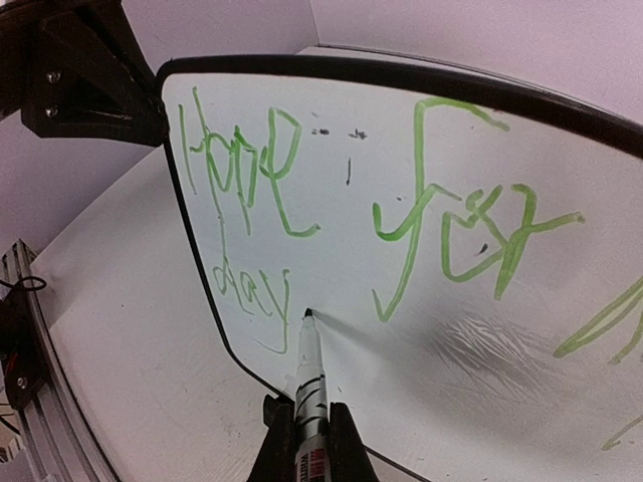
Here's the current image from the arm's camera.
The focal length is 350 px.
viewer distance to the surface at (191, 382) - 267 mm.
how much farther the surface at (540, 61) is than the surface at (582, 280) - 360 mm.
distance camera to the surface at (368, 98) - 84 mm.
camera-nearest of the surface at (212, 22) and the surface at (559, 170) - The surface at (559, 170).
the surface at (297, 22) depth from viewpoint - 655 mm.
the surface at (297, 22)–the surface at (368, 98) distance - 726 mm.
